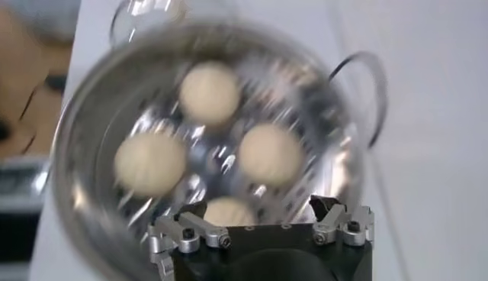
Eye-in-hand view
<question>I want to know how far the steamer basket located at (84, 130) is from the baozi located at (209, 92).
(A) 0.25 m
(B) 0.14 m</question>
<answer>(B)</answer>
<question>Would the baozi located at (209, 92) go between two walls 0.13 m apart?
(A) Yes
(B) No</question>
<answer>(A)</answer>
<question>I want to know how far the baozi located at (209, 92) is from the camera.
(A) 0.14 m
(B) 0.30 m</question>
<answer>(B)</answer>
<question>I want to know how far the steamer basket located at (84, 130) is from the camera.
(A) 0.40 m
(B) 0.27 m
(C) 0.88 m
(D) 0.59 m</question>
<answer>(B)</answer>
